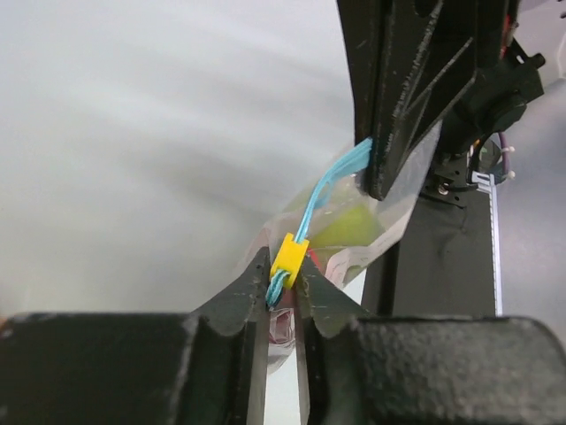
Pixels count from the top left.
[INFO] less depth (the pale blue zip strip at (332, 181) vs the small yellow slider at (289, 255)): The small yellow slider
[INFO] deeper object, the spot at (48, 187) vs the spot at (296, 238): The spot at (48, 187)
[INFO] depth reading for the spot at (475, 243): 40.5 centimetres
